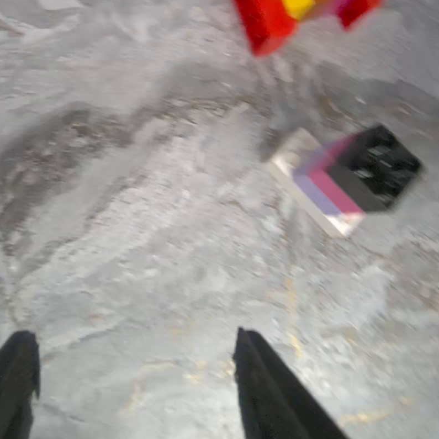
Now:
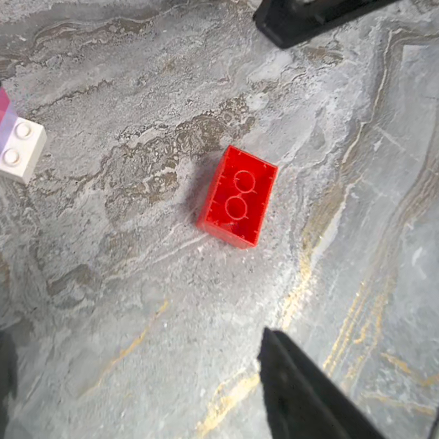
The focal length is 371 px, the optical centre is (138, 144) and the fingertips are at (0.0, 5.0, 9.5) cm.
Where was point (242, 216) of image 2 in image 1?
out of view
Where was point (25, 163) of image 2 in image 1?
[350, 225]
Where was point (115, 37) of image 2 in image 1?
out of view
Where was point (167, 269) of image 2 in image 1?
[420, 371]
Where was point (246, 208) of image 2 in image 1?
out of view
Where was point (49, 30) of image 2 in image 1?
[385, 103]
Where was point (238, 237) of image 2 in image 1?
out of view
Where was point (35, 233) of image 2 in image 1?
[322, 279]
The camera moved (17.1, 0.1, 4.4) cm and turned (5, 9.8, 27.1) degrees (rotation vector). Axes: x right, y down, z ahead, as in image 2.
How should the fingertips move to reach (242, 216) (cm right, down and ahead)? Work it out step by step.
In image 1: out of view, so can't triangulate
Depth by eye ≈ 21.2 cm
Right of the camera ≈ 6.0 cm
Down from the camera ≈ 3.8 cm
From the fingertips = (right, down, depth) - fingertips = (6.0, 3.8, 21.2) - (0.0, 5.0, 9.5) = (6.0, -1.2, 11.7) cm
Between the fingers? no
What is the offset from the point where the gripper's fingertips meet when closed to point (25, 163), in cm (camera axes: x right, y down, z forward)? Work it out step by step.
In image 1: (350, 225)
Lens distortion: small
Without the rotation = (350, 225) rotated by (-5, -9.8, -27.1) degrees = (296, 165)
Shift in x = 296 - 25 = 271 px
Pixels from centre = 296 - 138 = 158 px
Depth = (focal length × move right - pixels from centre × move ahead) / shift = (371 × 17.1 - 158 × 4.4) / 271 = (6344.1 - 695.2) / 271 = 5648.9 / 271 = 20.8 cm
Right of the camera = (x - centre x) × depth / focal length = (25 - 138) × 20.8 / 371 = -6.3 cm
Down from the camera = (y - centre y) × depth / focal length = (163 - 144) × 20.8 / 371 = 1.1 cm
From the fingertips = (right, down, depth) - fingertips = (-6.3, 1.1, 20.8) - (0.0, 5.0, 9.5) = (-6.3, -3.9, 11.3) cm
Between the fingers? no
